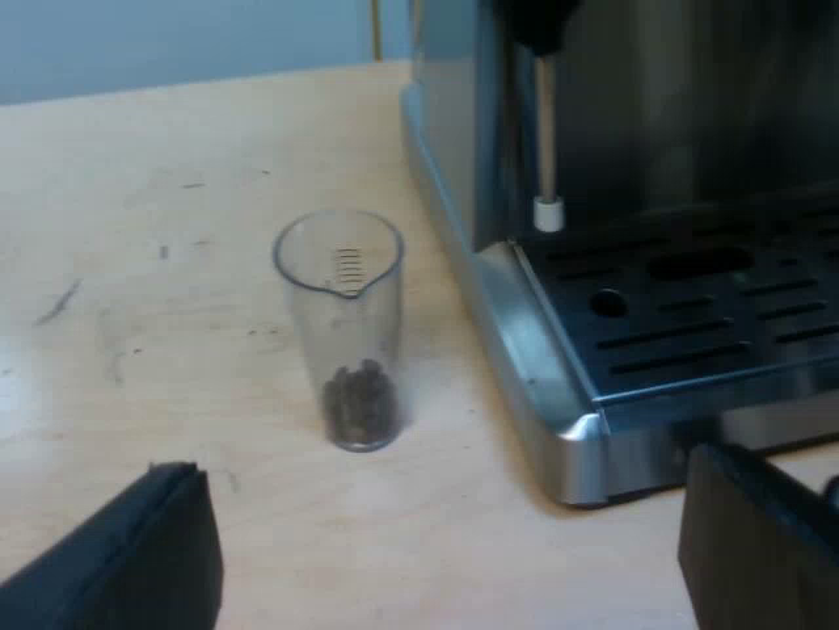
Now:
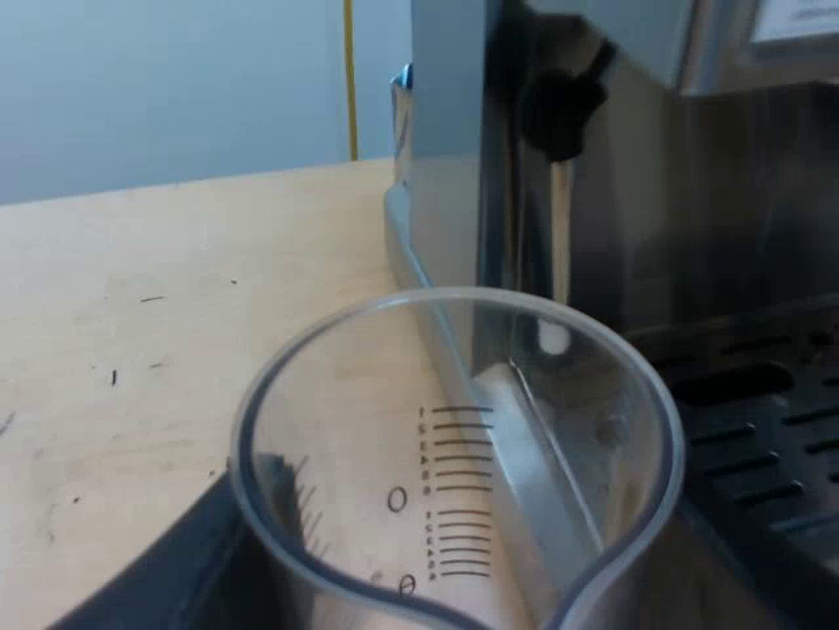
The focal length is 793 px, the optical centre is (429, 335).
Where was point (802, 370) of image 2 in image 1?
[762, 251]
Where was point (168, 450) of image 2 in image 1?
[212, 314]
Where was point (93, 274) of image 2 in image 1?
[141, 163]
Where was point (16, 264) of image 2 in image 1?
[72, 153]
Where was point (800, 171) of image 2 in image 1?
[769, 71]
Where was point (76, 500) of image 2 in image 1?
[137, 351]
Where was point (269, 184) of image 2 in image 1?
[298, 82]
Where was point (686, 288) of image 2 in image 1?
[664, 177]
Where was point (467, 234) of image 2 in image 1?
[469, 124]
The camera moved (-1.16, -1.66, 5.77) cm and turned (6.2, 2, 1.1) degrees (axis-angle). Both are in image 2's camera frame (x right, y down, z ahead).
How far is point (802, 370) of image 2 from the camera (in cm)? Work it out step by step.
Match in image 1: (762, 251)
Lens distortion: small
Corrected for the turn = (762, 251) rotated by (-6.2, -2, -1.1) degrees = (727, 332)
Disparity in x = 727 - 802 = -75 px
Pixels from centre = 727 - 429 = 298 px
Depth = (focal length · move right - pixels from centre · move ahead) / disparity = (793 · (-1.16) - 298 · 5.77) / (-75) = (-919.88 - 1719.46) / (-75) = -2639.34 / (-75) = 35.2 cm
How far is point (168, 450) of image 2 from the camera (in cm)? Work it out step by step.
Match in image 1: (212, 314)
Lens distortion: small
Corrected for the turn = (212, 314) rotated by (-6.2, -2, -1.1) degrees = (182, 405)
Disparity in y = 405 - 450 = -45 px
Pixels from centre = 405 - 335 = 70 px
Depth = (focal length · move down - pixels from centre · move ahead) / disparity = (793 · (-1.66) - 70 · 5.77) / (-45) = (-1316.38 - 403.9) / (-45) = -1720.28 / (-45) = 38.2 cm
